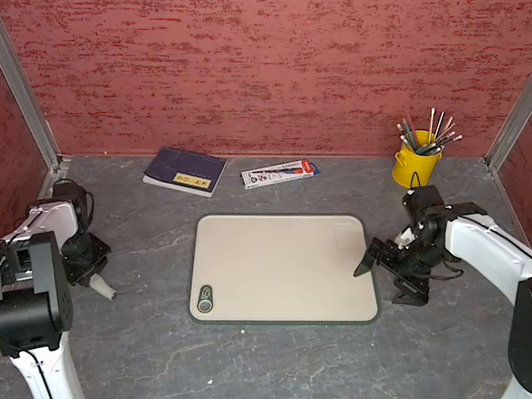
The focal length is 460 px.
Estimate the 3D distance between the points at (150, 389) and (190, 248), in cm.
31.4
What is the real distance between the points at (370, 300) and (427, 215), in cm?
31.6
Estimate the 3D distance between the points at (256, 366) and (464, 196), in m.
0.673
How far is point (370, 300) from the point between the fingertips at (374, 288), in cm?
6.3
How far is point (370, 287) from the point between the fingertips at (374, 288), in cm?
7.1
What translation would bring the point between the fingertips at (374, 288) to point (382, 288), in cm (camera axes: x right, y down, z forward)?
3.7, 1.3, 7.4
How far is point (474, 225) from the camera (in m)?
0.651
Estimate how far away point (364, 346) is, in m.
0.913
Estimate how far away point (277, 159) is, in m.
1.241
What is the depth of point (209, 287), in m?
0.975
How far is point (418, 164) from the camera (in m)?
1.116
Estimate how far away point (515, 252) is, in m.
0.573
